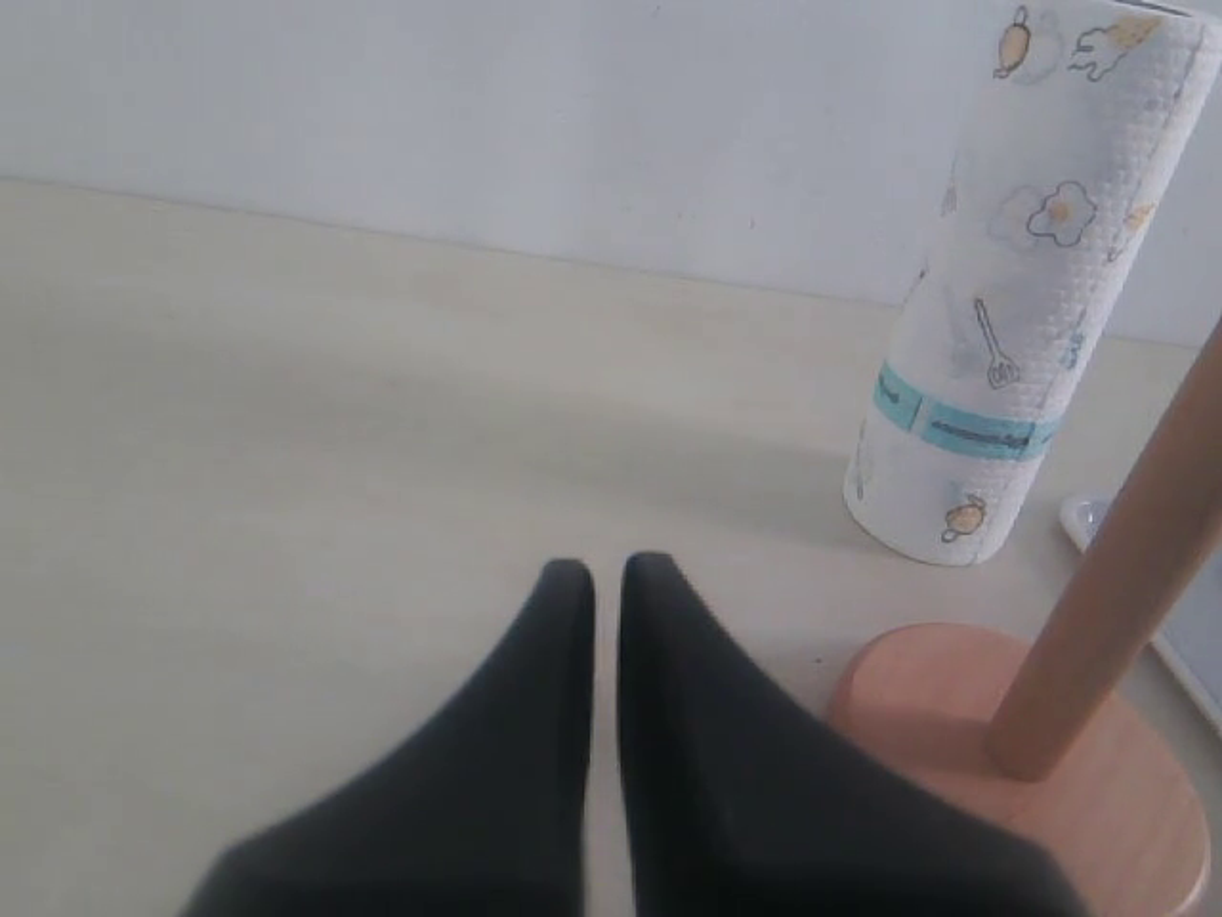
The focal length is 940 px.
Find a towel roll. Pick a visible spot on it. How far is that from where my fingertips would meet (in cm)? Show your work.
Where the fingertips would meet: pixel (620, 666), depth: about 12.0 cm
Towel roll: pixel (1014, 304), depth: about 38.1 cm
Forward = object depth - fingertip depth = 38.1 - 12.0 = 26.1 cm
Right of the fingertips: about 16.2 cm
Down from the fingertips: about -7.6 cm
Straight-line distance = sqrt(forward^2 + right^2 + down^2) = sqrt(26.1^2 + 16.2^2 + (-7.6)^2) = 31.6 cm
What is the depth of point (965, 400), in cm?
40.6
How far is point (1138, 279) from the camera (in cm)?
67.5
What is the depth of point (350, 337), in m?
0.541
